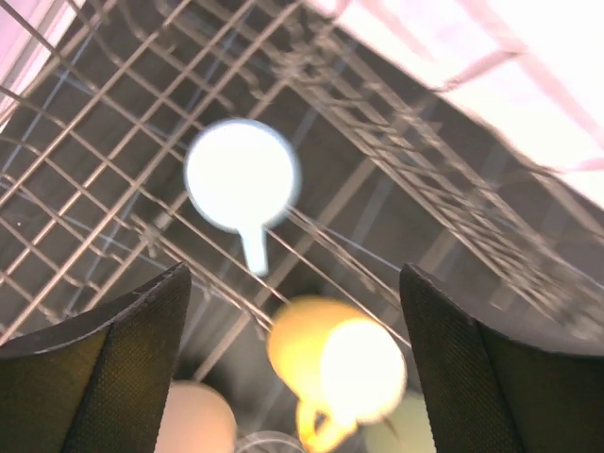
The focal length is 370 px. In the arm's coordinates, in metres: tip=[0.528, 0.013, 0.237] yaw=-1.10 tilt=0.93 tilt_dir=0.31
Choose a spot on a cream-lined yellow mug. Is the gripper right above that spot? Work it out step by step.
Cream-lined yellow mug: pixel (341, 362)
Going straight down, the gripper lands at: (247, 254)
Error right in the image ≈ 0.050 m
Error up in the image ≈ -0.066 m
Image right, in the arm's axes = (cos(yaw), sin(yaw)) = (cos(-1.10), sin(-1.10)) = (0.454, -0.891)
Image up, in the arm's axes = (-sin(yaw), cos(yaw)) = (0.891, 0.454)
Move = error right * image right + error up * image up = 0.050 * (0.454, -0.891) + (-0.066) * (0.891, 0.454) = (-0.036, -0.075) m
Goal = tip + move = (0.528, 0.013) + (-0.036, -0.075) = (0.492, -0.062) m
Distance to move = sqrt((-0.036)^2 + (-0.075)^2) = 0.083 m
Lined up (within 0.02 m)? 0.083 >= 0.02, so no
